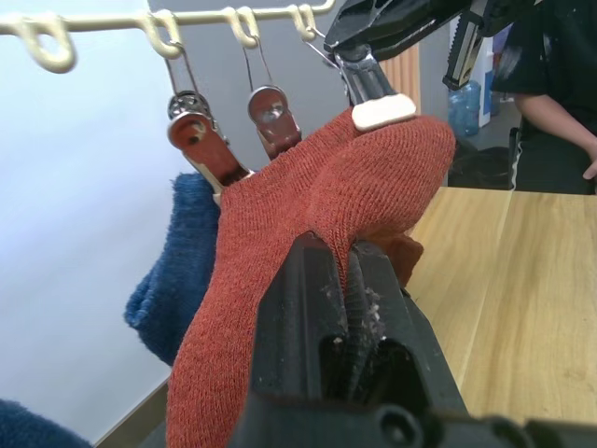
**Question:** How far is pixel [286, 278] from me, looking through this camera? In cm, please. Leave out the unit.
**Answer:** 7.4

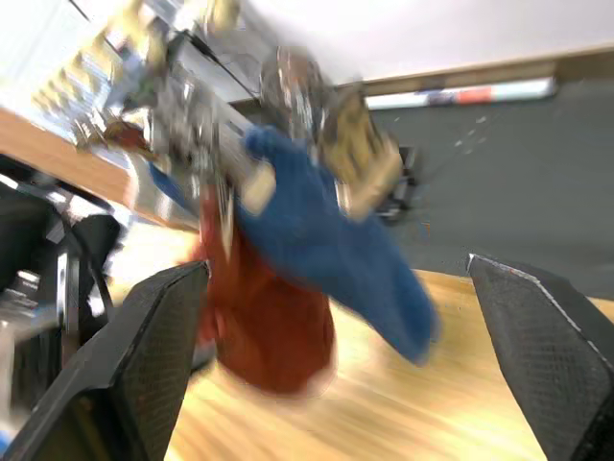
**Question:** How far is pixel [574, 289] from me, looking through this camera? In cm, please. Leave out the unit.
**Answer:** 7.4

